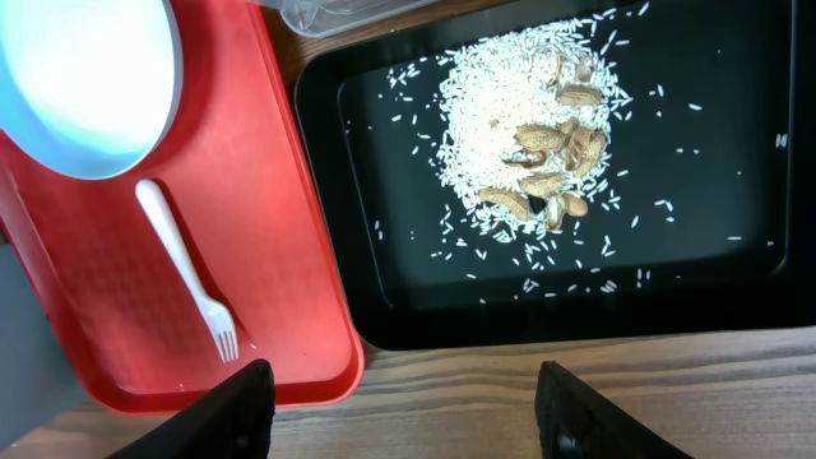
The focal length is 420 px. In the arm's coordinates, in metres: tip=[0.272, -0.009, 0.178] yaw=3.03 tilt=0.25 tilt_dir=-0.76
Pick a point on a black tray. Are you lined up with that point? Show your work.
Black tray: pixel (721, 49)
Where the gripper would land: (463, 206)
Error right in the image ≈ 0.131 m
Error up in the image ≈ 0.092 m
Image right, in the arm's axes = (cos(yaw), sin(yaw)) = (cos(3.03), sin(3.03)) = (-0.994, 0.111)
Image up, in the arm's axes = (-sin(yaw), cos(yaw)) = (-0.111, -0.994)
Move = error right × image right + error up × image up = 0.131 × (-0.994, 0.111) + 0.092 × (-0.111, -0.994) = (-0.140, -0.077) m
Target = tip + move = (0.272, -0.009) + (-0.140, -0.077) = (0.132, -0.086) m
Distance to move = √((-0.140)² + (-0.077)²) = 0.160 m
Lined up (within 0.02 m)? 0.160 ≥ 0.02, so no
